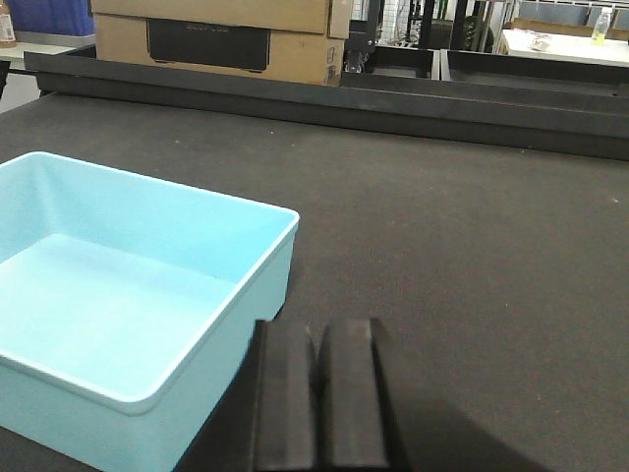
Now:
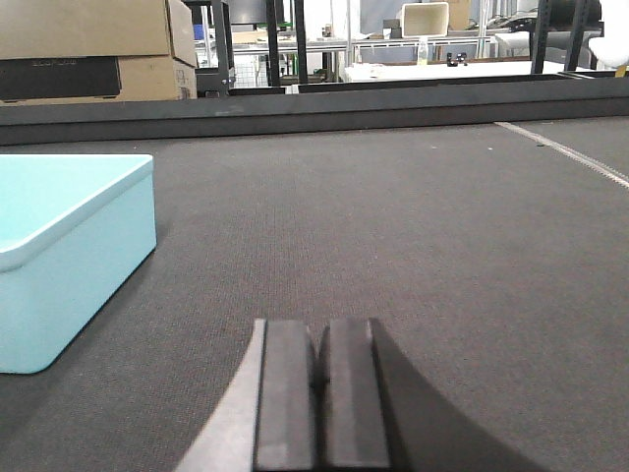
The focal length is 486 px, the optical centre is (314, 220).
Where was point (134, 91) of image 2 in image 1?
[280, 69]
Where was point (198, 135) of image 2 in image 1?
[337, 125]
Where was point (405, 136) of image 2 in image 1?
[578, 171]
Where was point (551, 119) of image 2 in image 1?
out of view
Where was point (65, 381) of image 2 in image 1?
out of view
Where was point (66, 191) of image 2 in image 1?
[205, 228]
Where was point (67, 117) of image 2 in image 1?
[211, 86]
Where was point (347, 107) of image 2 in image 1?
[512, 121]
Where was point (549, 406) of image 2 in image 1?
out of view
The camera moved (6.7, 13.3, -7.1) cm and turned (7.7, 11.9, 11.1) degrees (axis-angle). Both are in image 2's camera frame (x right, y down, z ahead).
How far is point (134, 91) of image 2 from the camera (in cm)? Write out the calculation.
In image 1: (280, 69)
Lens distortion: small
Corrected for the turn = (280, 69) rotated by (-7.7, -11.9, -11.1) degrees = (156, 152)
Shift in y = 152 - 91 = 61 px
Pixels from centre = 152 - 220 = -68 px
Depth = (focal length · move down - pixels from centre · move ahead) / shift = (486 · 13.3 - (-68) · (-7.1)) / 61 = (6463.8 - 482.8) / 61 = 5981 / 61 = 98.0 cm
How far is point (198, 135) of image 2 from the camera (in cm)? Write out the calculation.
In image 1: (337, 125)
Lens distortion: small
Corrected for the turn = (337, 125) rotated by (-7.7, -11.9, -11.1) degrees = (224, 198)
Shift in y = 198 - 135 = 63 px
Pixels from centre = 198 - 220 = -22 px
Depth = (focal length · move down - pixels from centre · move ahead) / shift = (486 · 13.3 - (-22) · (-7.1)) / 63 = (6463.8 - 156.2) / 63 = 6307.6 / 63 = 100.1 cm
